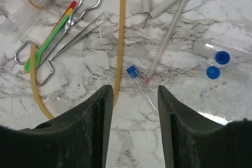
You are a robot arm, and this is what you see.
- depth of the blue-capped test tube near (140, 85)
Report lengths in inches. Just the number.
= 11.4
- What lateral offset separates the blue-capped test tube near (140, 85) from the gripper's fingertips, in inches?
= right by 0.2
